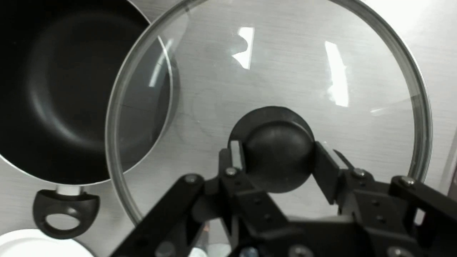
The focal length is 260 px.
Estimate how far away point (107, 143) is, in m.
0.208
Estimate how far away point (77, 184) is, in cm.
34.0
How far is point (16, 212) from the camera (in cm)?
44.9
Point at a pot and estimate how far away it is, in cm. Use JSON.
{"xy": [70, 36], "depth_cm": 39.1}
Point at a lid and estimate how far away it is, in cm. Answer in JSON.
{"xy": [299, 76], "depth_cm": 40.2}
